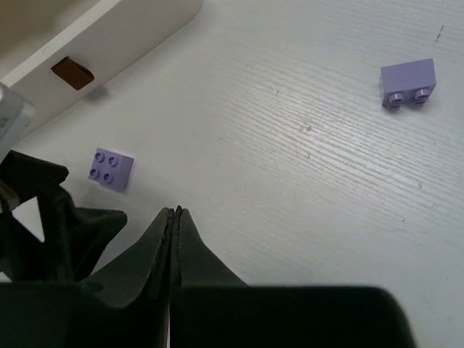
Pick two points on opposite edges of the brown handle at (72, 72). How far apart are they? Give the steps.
Physical size ~ 3.4 cm
Edges: (59, 62), (87, 84)
Size in the image = sqrt((87 - 59)**2 + (84 - 62)**2) = 36 px
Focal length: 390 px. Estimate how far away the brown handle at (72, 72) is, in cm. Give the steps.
Depth = focal length * physical size / size in the image = 390 * 3.4 / 36 = 36.8 cm
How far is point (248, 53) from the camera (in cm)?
34.0
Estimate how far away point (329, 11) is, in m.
0.32
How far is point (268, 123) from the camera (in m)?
0.33
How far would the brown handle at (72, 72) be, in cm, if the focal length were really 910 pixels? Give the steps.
Depth = focal length * physical size / size in the image = 910 * 3.4 / 36 = 85.9 cm
